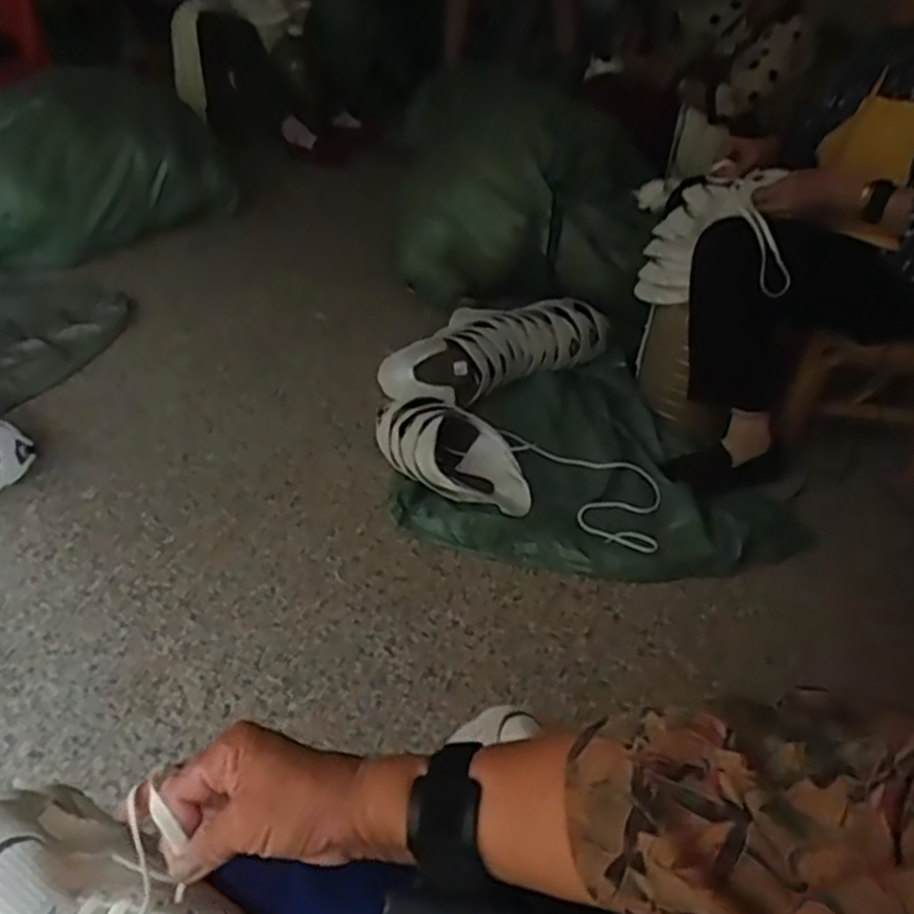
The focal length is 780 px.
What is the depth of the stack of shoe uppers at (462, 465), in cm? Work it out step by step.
Opposite edges: (377, 417), (531, 494)
Actual span ≈ 29.9 cm
Span in the image = √((531 - 377)² + (494 - 417)²) = 172 px
Depth = focal length · actual span / span in the image = 780 · 29.9 / 172 = 135.6 cm
